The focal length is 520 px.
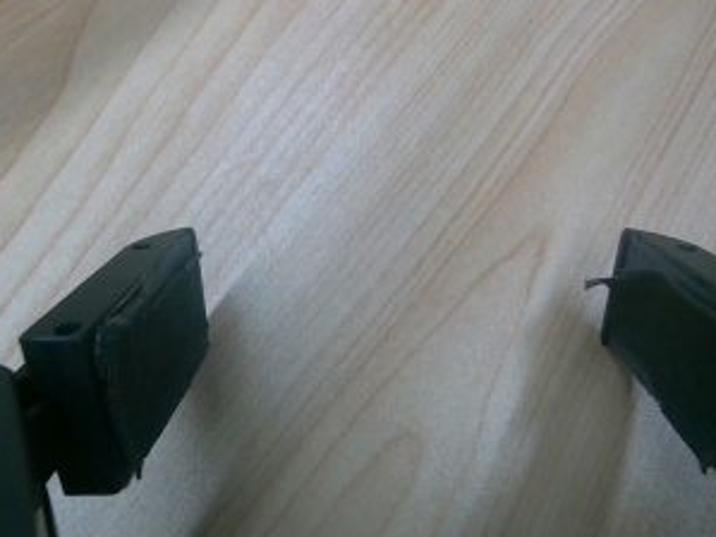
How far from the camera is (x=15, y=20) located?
5.31 inches

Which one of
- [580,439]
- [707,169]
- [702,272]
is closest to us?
[702,272]

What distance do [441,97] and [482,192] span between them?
0.028 m

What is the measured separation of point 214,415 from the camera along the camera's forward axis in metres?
0.096

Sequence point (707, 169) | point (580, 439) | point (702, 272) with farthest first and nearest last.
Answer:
1. point (707, 169)
2. point (580, 439)
3. point (702, 272)

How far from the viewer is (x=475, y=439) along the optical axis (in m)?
0.093

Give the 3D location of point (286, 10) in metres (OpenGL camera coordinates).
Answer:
(-0.019, 0.067, -0.136)

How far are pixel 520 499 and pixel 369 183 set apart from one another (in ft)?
0.226

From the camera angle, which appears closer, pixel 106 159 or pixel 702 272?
pixel 702 272

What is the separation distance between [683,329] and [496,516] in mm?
45

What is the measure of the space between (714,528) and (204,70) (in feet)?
0.464

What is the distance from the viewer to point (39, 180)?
11.6 centimetres

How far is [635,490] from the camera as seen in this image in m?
0.089

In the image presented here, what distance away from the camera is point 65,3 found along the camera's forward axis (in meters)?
0.137

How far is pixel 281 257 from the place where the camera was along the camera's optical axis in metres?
0.108

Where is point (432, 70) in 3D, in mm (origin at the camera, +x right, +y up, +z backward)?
(18, 48, -127)

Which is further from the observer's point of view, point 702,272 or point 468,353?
point 468,353

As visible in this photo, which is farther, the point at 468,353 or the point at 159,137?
the point at 159,137

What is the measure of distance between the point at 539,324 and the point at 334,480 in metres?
0.049

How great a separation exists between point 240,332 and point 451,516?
0.051 meters

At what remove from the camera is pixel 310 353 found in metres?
0.100

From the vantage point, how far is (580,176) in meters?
0.115

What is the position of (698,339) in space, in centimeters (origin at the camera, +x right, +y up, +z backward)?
(4.2, -0.9, -6.3)
